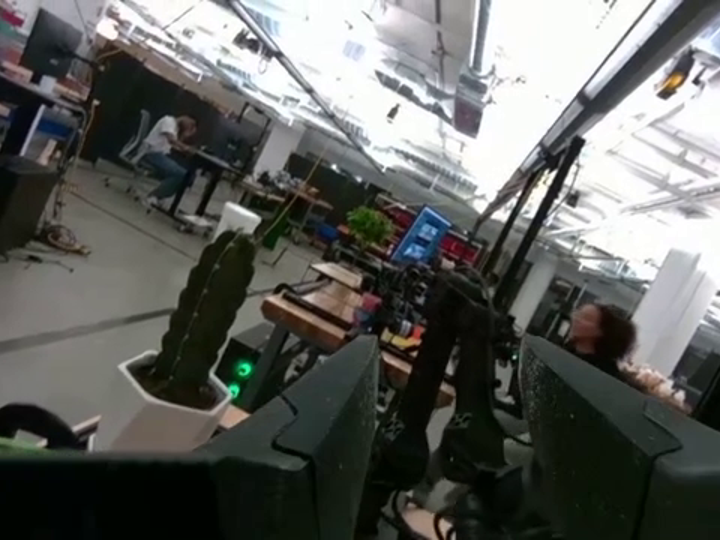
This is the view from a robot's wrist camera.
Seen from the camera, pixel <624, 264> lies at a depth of 16.5 feet.
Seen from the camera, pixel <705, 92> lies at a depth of 10.0 feet.
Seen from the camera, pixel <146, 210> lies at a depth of 19.8 feet.
